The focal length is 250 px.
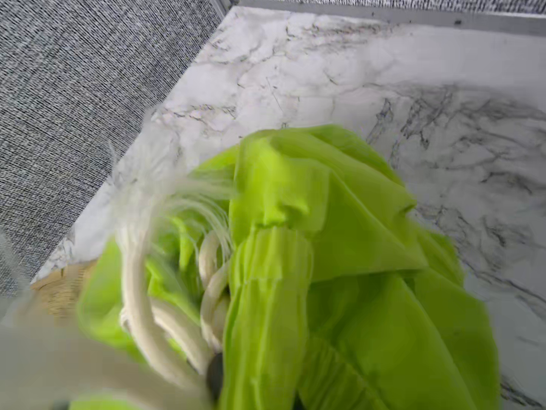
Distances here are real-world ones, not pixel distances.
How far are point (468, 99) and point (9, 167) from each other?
1.975 ft

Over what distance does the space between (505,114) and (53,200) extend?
62.6cm

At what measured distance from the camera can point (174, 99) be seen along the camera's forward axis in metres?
0.406

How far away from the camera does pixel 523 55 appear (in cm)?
22.8

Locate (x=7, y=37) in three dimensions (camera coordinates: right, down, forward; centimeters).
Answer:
(-36.3, -21.5, 29.0)

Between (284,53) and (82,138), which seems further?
(82,138)

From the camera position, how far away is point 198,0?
44.5 centimetres

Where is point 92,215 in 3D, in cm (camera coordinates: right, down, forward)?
(-30.3, 1.7, 38.9)

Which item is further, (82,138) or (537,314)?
(82,138)

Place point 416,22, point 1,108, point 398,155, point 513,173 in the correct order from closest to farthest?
point 513,173
point 398,155
point 416,22
point 1,108

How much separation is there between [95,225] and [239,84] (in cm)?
30.8

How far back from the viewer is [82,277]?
0.966 feet

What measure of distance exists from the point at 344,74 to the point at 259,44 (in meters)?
0.152

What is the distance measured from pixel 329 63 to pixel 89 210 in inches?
16.69

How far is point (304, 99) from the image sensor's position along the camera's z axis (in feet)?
0.980

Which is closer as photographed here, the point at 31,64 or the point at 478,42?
the point at 478,42

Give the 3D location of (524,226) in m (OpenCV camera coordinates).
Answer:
(0.161, 0.013, 0.192)

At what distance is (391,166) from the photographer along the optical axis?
0.236 meters

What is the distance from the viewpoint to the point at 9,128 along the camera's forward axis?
333mm

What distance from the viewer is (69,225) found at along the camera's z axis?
465mm

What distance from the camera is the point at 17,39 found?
11.72 inches

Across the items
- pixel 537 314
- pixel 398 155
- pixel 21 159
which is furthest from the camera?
pixel 21 159

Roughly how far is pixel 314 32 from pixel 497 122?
221 millimetres
